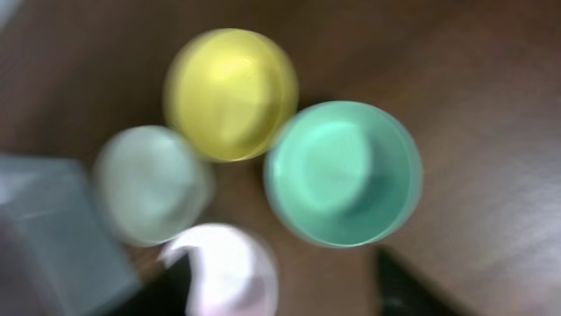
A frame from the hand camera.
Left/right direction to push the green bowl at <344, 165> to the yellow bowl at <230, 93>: left.
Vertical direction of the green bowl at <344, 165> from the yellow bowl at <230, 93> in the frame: down
